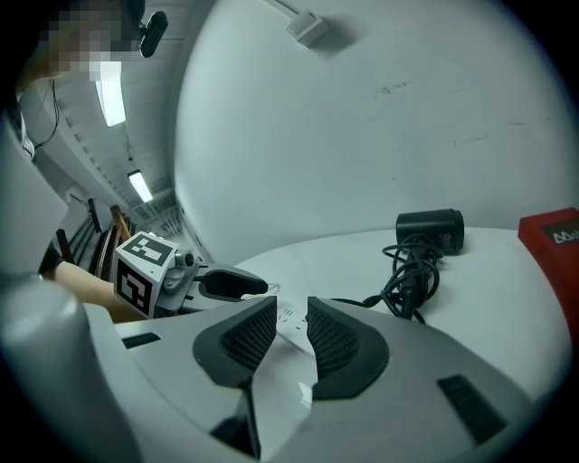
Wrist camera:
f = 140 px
Of the two, pixel (362,273) and pixel (282,193), the one nearest the camera is pixel (362,273).
Of pixel (330,175) and pixel (171,193), the one in front from the camera's view is pixel (330,175).
Measured from the camera, pixel (312,264) is 34.9cm away.
Going straight from pixel (330,175) to pixel (282,193) covers 20.7cm.
Pixel (311,177) has a depth from the camera of 40.0cm.
Pixel (267,200) is at a depth of 58.7cm.
